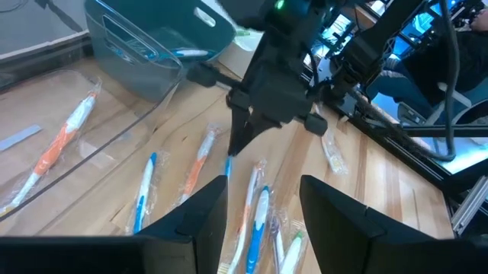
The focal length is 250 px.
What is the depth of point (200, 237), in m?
0.061
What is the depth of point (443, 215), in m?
0.535
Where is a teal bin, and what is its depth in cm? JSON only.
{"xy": [142, 63], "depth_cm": 29.2}
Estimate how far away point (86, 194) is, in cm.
24.4
